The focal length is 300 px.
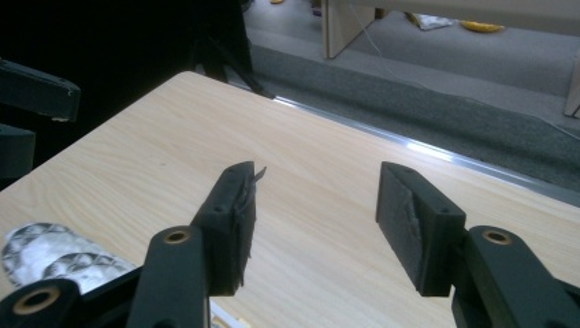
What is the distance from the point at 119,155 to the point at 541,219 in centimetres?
57.5

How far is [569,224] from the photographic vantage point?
0.317m

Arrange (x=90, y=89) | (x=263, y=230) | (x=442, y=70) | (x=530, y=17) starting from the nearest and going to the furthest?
1. (x=263, y=230)
2. (x=90, y=89)
3. (x=530, y=17)
4. (x=442, y=70)

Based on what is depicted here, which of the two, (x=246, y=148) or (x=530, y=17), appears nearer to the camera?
(x=246, y=148)

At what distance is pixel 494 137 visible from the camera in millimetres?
1228

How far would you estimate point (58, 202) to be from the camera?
42.3 centimetres

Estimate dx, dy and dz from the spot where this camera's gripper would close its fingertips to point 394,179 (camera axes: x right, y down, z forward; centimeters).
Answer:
(2.1, -0.2, -2.8)

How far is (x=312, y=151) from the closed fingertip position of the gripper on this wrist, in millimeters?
325

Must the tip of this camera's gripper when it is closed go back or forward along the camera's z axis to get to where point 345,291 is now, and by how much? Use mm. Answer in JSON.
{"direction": "forward", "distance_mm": 188}

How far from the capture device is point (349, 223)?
35.1 centimetres

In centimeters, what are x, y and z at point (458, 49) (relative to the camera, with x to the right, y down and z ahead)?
(96.3, -64.8, 167.8)

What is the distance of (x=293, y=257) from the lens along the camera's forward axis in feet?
1.085

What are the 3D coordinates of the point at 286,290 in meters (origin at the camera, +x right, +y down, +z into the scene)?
(-0.003, 0.131, 0.308)

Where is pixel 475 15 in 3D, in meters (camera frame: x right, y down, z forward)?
(0.771, -0.615, 1.223)

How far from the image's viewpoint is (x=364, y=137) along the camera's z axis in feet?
1.450

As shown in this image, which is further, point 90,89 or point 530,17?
point 530,17

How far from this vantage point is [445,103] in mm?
1395

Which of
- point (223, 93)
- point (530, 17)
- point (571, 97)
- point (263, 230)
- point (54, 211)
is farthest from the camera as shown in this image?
point (571, 97)

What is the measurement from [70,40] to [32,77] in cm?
98.4

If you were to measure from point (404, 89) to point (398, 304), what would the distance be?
139.5 centimetres

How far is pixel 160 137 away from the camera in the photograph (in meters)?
0.493

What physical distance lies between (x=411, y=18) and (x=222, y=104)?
1.908 m

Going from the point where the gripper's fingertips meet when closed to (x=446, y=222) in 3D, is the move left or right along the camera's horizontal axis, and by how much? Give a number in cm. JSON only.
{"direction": "right", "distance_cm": 2.6}

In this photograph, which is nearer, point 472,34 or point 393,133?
point 393,133

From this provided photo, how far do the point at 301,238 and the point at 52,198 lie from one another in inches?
14.54

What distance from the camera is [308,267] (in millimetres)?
322

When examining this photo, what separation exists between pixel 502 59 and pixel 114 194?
1904 mm
